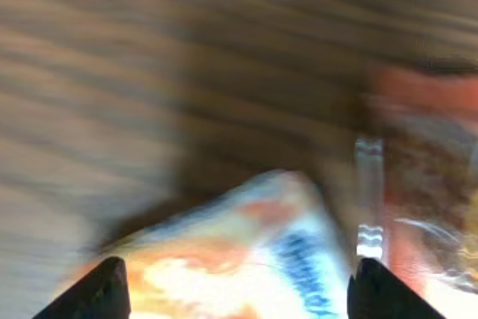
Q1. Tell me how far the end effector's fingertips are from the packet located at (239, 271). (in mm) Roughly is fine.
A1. 41 mm in a straight line.

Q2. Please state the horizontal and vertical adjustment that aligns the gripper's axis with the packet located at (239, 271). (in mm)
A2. It's 1 mm to the right and 26 mm down in the gripper's frame.

